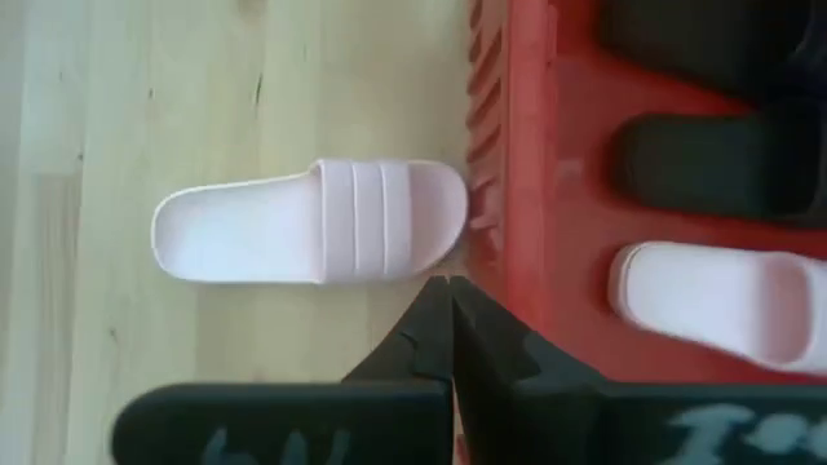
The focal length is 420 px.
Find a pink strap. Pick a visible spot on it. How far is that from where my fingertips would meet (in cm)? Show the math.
Where the fingertips would meet: at (452, 303), depth ≈ 10.9 cm
Pink strap: at (366, 187), depth ≈ 33.2 cm
Forward = object depth - fingertip depth = 33.2 - 10.9 = 22.3 cm
Right of the fingertips ≈ -4.6 cm
Down from the fingertips ≈ -5.3 cm
Total distance = sqrt(forward^2 + right^2 + down^2) = sqrt(22.3^2 + (-4.6)^2 + (-5.3)^2) = 23.4 cm
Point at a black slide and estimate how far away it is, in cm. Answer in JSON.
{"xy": [742, 45], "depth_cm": 36.8}
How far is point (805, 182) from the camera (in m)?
0.345
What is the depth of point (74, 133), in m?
0.349
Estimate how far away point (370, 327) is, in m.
0.368
